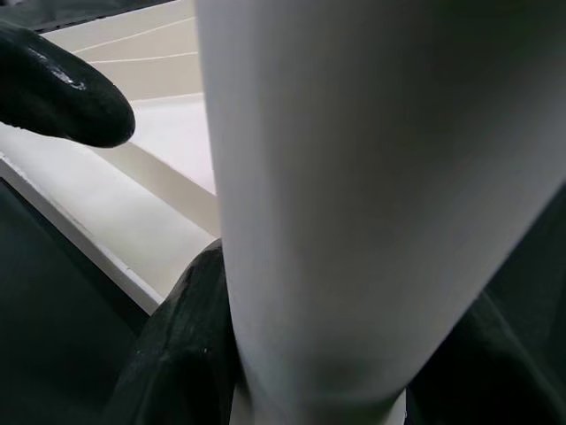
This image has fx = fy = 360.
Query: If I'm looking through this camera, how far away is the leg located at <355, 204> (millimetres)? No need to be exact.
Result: 49 millimeters
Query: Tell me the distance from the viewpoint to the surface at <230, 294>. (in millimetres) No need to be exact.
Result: 62 millimeters
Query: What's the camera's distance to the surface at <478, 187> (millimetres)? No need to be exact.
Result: 47 millimeters
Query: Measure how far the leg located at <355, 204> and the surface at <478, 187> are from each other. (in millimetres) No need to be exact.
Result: 16 millimeters
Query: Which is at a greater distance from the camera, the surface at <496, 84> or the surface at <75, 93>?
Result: the surface at <75, 93>
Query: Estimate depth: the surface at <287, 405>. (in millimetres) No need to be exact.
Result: 61 millimeters
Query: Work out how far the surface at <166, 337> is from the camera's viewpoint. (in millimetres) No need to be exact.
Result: 58 millimeters
